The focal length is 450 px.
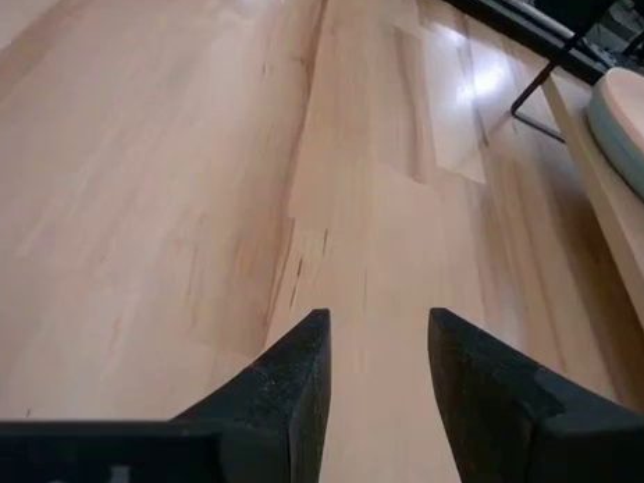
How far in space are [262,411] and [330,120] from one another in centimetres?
23.9

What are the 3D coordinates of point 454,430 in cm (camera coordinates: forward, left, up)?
(8.7, -2.6, -3.7)

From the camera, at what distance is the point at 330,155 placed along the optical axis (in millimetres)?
258

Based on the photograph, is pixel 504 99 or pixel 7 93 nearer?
pixel 7 93

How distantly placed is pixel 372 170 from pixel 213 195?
3.98 inches

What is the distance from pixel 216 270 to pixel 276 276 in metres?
0.025

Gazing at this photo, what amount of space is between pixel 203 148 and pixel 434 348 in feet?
0.536

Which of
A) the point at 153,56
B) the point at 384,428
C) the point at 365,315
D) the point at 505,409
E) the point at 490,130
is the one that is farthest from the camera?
the point at 490,130

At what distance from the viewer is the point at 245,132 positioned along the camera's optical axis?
0.788ft

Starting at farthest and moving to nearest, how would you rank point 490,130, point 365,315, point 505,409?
1. point 490,130
2. point 365,315
3. point 505,409

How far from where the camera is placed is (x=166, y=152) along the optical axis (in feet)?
0.690

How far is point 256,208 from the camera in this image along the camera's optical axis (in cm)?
21.2

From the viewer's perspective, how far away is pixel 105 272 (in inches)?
6.51

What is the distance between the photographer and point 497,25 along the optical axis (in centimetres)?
51.7

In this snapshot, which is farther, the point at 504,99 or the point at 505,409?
the point at 504,99

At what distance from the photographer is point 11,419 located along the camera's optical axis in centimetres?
12.9

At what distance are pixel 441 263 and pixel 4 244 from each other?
0.633ft

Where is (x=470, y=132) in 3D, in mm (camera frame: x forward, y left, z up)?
(347, -116, 84)

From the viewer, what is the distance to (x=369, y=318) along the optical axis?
201 millimetres

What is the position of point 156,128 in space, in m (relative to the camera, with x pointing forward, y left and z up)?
(0.217, 0.078, 0.053)

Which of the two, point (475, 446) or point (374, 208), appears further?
point (374, 208)

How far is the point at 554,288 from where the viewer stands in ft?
0.891

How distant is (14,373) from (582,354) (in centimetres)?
26.3
